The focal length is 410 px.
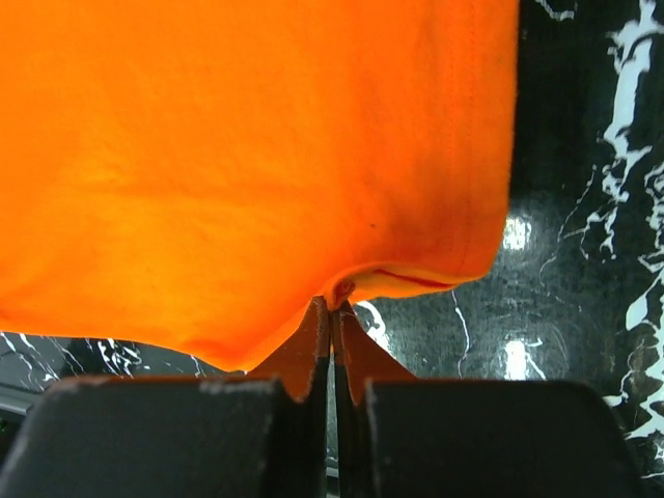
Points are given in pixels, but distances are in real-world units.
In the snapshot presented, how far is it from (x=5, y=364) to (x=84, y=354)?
153 mm

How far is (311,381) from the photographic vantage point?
2.89 inches

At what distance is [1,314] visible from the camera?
0.29 metres

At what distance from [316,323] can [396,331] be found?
101 millimetres

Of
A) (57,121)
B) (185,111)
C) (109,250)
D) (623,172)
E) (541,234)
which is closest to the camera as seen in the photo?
(623,172)

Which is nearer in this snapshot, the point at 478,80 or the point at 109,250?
the point at 478,80

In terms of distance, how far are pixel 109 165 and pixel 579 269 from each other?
0.757 ft

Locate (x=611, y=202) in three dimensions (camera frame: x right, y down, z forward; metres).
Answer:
(0.097, -0.018, 0.142)

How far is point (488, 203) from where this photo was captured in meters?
0.16

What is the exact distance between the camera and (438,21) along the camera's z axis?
133 mm

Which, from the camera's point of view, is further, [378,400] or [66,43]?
[66,43]

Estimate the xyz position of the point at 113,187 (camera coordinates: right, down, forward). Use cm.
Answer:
(-12.2, -3.6, 22.1)

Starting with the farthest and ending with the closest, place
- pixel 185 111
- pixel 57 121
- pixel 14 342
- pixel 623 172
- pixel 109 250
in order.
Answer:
pixel 14 342
pixel 109 250
pixel 57 121
pixel 185 111
pixel 623 172

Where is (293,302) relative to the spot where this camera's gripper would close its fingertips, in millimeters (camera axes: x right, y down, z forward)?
(-21, 7, 67)

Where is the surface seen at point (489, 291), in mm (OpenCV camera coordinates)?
(67, 16, 176)

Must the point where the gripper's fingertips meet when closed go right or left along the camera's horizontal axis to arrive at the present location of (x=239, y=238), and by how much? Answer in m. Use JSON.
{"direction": "left", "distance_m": 0.048}

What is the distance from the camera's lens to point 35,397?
43.1cm

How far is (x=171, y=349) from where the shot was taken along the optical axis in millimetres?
290

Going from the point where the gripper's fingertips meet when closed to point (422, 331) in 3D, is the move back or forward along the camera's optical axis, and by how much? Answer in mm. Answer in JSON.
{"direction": "forward", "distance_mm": 51}

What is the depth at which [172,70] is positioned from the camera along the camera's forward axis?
179 mm

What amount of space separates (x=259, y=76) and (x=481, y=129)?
0.300 ft

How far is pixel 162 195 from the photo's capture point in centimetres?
21.3

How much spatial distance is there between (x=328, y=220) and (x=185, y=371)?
0.19m

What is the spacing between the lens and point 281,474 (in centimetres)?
4.3

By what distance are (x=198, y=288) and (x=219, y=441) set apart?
21.5 centimetres

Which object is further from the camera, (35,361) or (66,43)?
(35,361)

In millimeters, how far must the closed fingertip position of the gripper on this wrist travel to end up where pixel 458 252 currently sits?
60
